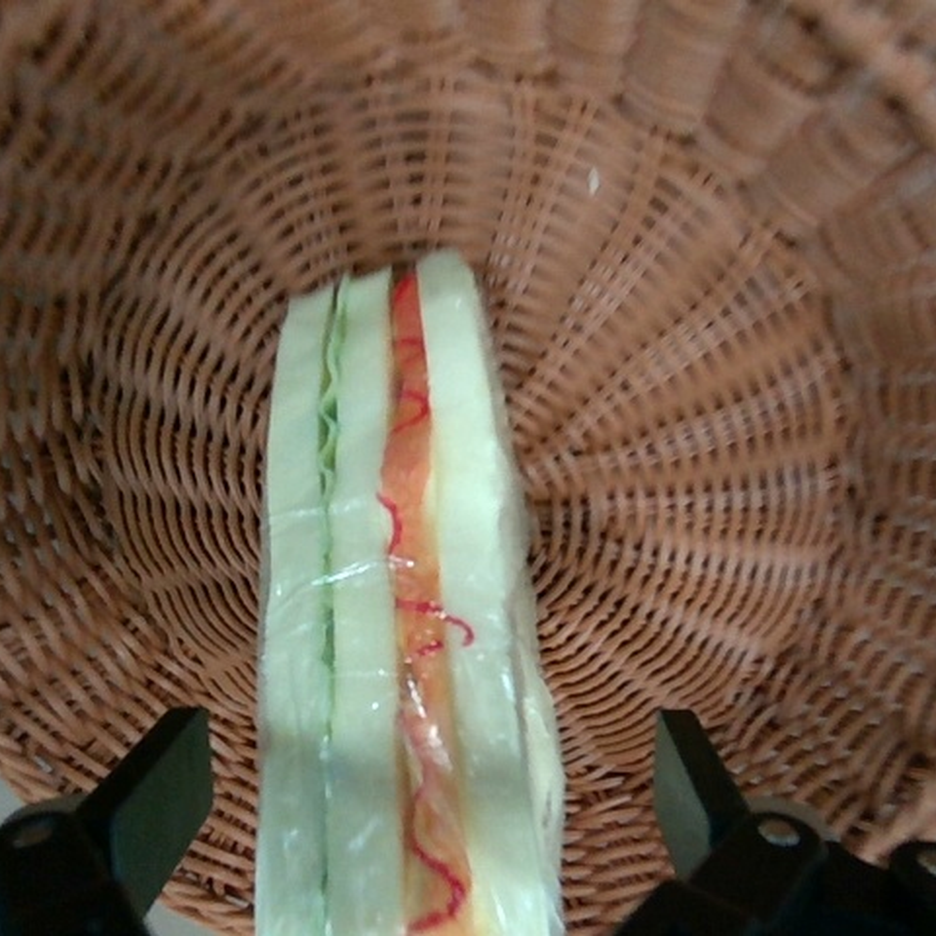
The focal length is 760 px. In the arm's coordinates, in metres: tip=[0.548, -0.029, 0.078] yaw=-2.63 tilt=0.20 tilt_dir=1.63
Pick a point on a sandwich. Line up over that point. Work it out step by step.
Sandwich: at (402, 644)
Spot straight below the gripper: (438, 720)
Gap right in the picture ≈ -0.003 m
Gap up in the picture ≈ 0.028 m
Picture right, in the arm's axes = (cos(yaw), sin(yaw)) = (cos(-2.63), sin(-2.63)) = (-0.872, -0.490)
Picture up, in the arm's axes = (-sin(yaw), cos(yaw)) = (0.490, -0.872)
Move = gap right × picture right + gap up × picture up = -0.003 × (-0.872, -0.490) + 0.028 × (0.490, -0.872) = (0.016, -0.023) m
Goal = tip + move = (0.548, -0.029) + (0.016, -0.023) = (0.564, -0.052) m
Distance to move = √(0.016² + (-0.023)²) = 0.028 m
Lined up before the move (within 0.02 m)? 0.028 ≥ 0.02, so no
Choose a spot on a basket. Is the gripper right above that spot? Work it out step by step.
Basket: at (802, 490)
Spot straight below the gripper: (438, 720)
Gap right in the picture ≈ 0.092 m
Gap up in the picture ≈ 0.031 m
Picture right, in the arm's axes = (cos(yaw), sin(yaw)) = (cos(-2.63), sin(-2.63)) = (-0.872, -0.490)
Picture up, in the arm's axes = (-sin(yaw), cos(yaw)) = (0.490, -0.872)
Move = gap right × picture right + gap up × picture up = 0.092 × (-0.872, -0.490) + 0.031 × (0.490, -0.872) = (-0.065, -0.072) m
Goal = tip + move = (0.548, -0.029) + (-0.065, -0.072) = (0.483, -0.101) m
Distance to move = √((-0.065)² + (-0.072)²) = 0.097 m
Lined up (within 0.02 m)? 0.097 ≥ 0.02, so no
